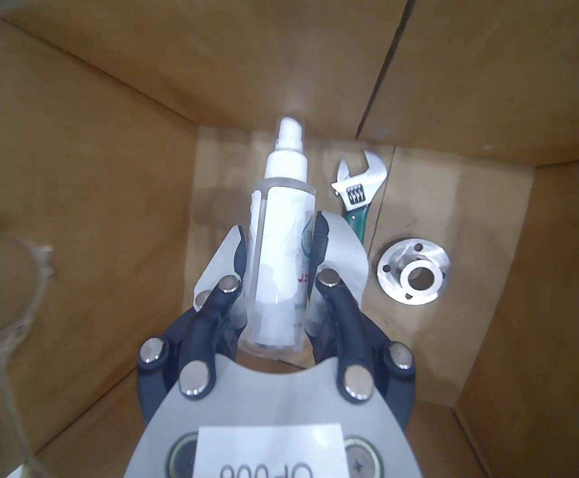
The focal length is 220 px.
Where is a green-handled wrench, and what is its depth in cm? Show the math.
Location: (356, 191)
Edges: (332, 185), (371, 199)
Apparent span = sqrt((371 - 332)^2 + (199 - 185)^2) = 41 px
Physical span ≈ 3.4 cm
Distance from the camera = focal length * physical span / apparent span = 220 * 3.4 / 41 = 18.2 cm
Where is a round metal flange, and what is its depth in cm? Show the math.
Location: (415, 278)
Edges: (378, 261), (446, 280)
Apparent span = sqrt((446 - 378)^2 + (280 - 261)^2) = 71 px
Physical span ≈ 5.6 cm
Distance from the camera = focal length * physical span / apparent span = 220 * 5.6 / 71 = 17.4 cm
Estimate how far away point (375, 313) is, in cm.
18.8
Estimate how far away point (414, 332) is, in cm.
18.3
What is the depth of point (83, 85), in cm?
11.4
